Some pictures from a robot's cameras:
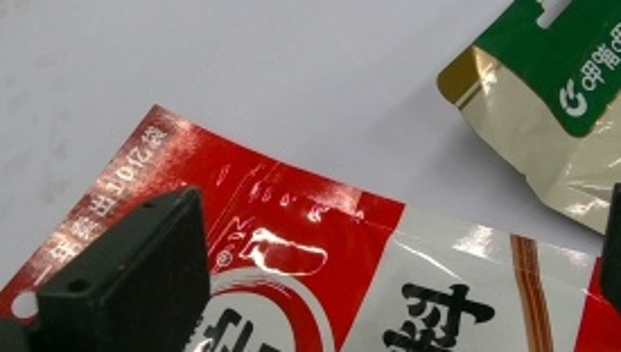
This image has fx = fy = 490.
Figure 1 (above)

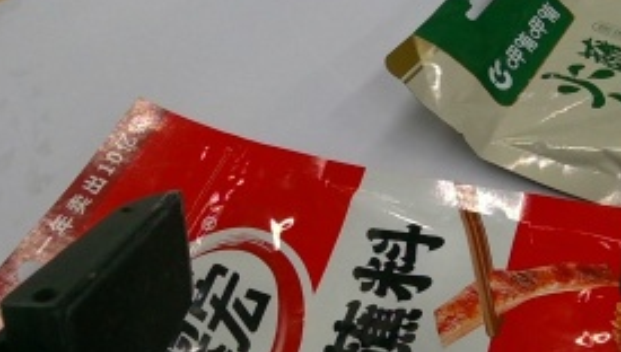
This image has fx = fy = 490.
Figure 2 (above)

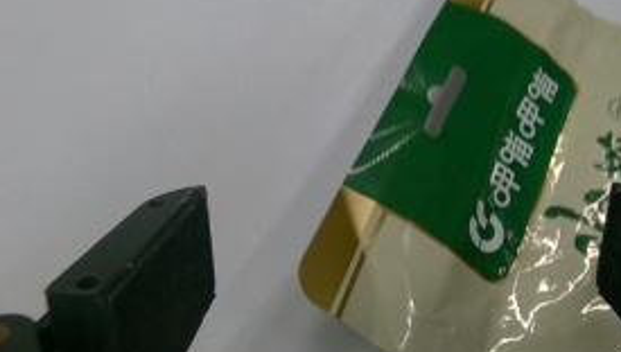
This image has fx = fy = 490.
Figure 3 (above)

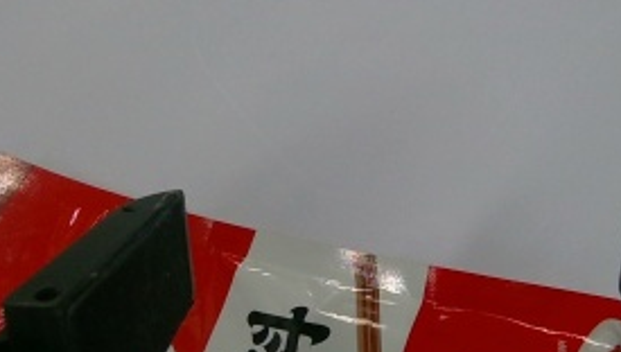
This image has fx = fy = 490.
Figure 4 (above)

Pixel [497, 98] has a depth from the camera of 18 centimeters.
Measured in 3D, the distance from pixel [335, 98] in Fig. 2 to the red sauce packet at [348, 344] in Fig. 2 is 11 centimeters.
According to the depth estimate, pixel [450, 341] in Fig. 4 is 12 centimeters from the camera.
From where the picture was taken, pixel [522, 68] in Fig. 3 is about 14 centimeters away.
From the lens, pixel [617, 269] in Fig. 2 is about 13 centimeters away.
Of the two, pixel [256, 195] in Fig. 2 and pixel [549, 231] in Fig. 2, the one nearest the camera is pixel [549, 231] in Fig. 2.
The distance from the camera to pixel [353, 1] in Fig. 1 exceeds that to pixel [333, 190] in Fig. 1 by 7 centimeters.
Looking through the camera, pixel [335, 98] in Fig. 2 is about 22 centimeters away.
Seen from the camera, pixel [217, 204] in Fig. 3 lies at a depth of 15 centimeters.
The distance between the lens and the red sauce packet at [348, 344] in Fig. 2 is 14 centimeters.
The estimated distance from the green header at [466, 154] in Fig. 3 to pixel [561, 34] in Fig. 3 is 6 centimeters.
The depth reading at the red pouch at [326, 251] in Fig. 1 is 16 centimeters.
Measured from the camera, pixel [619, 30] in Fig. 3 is 15 centimeters away.
